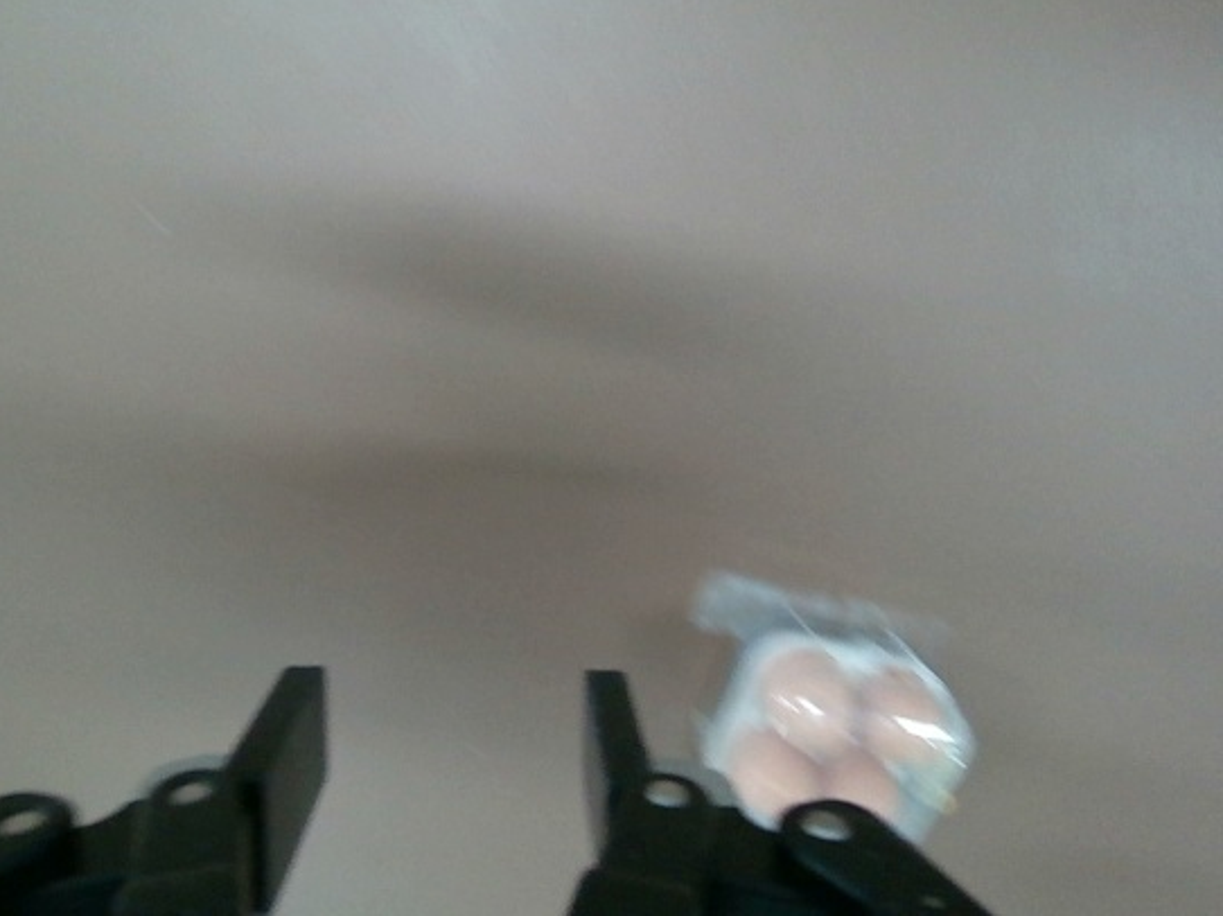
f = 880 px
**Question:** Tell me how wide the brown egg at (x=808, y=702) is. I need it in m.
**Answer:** 0.041 metres

